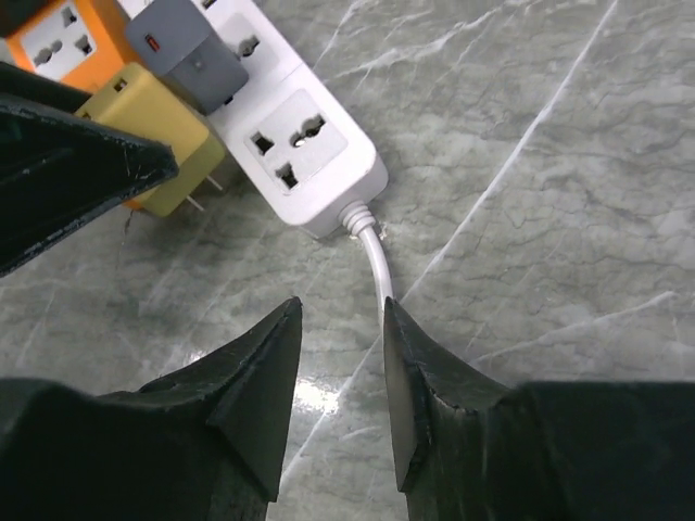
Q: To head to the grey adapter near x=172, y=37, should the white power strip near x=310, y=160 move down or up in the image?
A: Up
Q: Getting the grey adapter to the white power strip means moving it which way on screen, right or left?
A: Right
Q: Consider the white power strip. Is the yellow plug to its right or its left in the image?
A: Left
